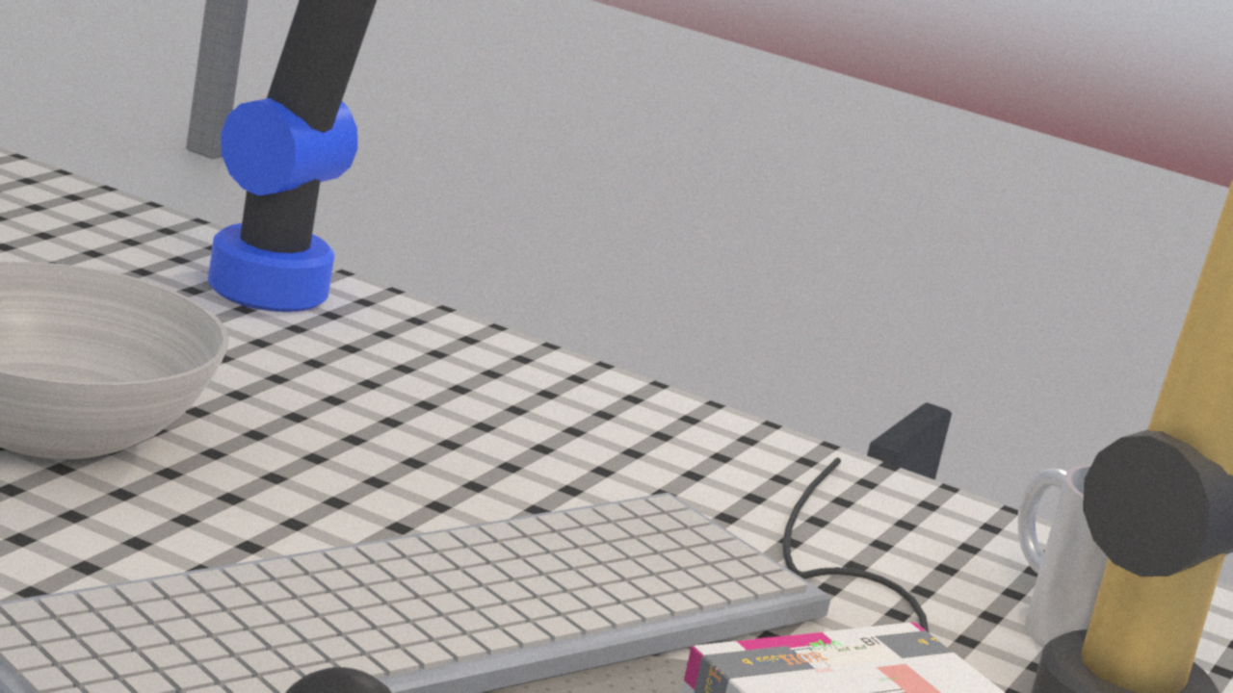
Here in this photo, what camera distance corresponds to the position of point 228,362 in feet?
4.74

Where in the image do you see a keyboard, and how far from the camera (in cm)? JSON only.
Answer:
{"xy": [416, 608], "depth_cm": 114.8}

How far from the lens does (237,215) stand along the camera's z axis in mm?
3985

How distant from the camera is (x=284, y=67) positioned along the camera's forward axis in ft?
4.92

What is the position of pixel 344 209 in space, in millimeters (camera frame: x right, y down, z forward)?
(-458, -231, 4121)

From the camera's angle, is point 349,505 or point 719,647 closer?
point 719,647

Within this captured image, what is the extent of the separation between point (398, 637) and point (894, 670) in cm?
22.9

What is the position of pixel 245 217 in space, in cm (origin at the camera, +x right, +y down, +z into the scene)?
(-23.4, -8.2, 154.3)

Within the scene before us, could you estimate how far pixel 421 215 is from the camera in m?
4.17

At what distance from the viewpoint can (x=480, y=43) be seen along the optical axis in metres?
5.43

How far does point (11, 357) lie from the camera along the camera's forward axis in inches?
52.94

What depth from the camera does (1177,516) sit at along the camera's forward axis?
44.41 inches

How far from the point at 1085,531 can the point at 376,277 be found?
264.9cm

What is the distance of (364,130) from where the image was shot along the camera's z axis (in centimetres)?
459.8

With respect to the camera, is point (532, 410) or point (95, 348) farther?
point (532, 410)

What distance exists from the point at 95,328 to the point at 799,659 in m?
0.51

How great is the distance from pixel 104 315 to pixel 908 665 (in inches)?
21.13

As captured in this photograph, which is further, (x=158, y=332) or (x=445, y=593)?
(x=158, y=332)
